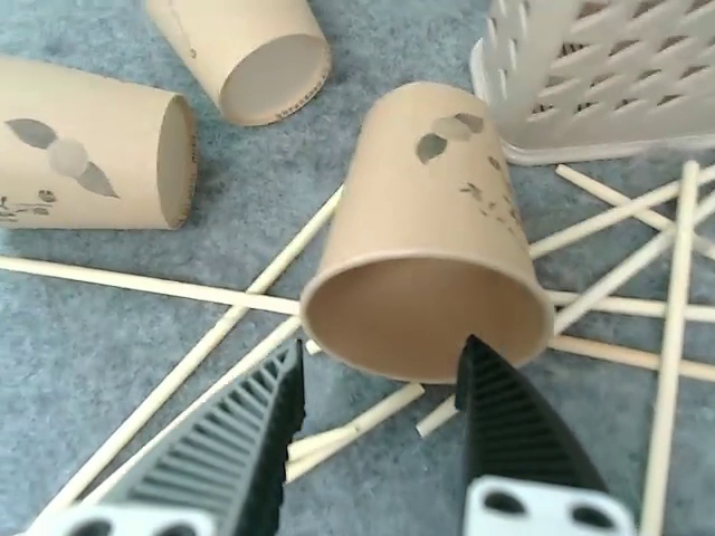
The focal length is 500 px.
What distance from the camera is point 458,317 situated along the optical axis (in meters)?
0.173

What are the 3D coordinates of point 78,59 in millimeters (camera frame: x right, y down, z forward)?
(-124, -95, 227)

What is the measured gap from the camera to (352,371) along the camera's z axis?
181 millimetres

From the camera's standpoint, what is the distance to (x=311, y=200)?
20.1 cm

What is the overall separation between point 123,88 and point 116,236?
6.2cm

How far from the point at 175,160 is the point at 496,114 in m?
0.119

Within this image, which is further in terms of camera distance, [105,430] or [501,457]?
[105,430]

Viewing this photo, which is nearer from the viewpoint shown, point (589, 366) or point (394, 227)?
point (394, 227)

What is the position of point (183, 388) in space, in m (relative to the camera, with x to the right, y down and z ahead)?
(-0.063, 0.043, 0.185)

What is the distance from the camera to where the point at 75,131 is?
0.519 ft

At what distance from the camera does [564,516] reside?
7.1 cm

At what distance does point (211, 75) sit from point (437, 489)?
163mm

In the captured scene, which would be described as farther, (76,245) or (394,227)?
(76,245)

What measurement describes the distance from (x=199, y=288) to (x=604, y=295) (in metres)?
0.147

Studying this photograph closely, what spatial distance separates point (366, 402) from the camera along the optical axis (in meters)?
0.179

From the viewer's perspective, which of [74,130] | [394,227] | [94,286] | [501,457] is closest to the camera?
[501,457]

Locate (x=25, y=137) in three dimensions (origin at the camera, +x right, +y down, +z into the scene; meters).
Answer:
(-0.102, -0.041, 0.156)

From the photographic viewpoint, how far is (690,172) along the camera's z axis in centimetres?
18.5

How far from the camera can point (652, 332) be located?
0.584 ft

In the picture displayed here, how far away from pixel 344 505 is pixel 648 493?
9.9 centimetres

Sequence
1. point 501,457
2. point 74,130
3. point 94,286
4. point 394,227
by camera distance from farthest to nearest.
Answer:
point 94,286
point 74,130
point 394,227
point 501,457

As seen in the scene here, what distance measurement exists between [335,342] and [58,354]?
11.2 centimetres

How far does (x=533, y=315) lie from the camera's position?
0.141m
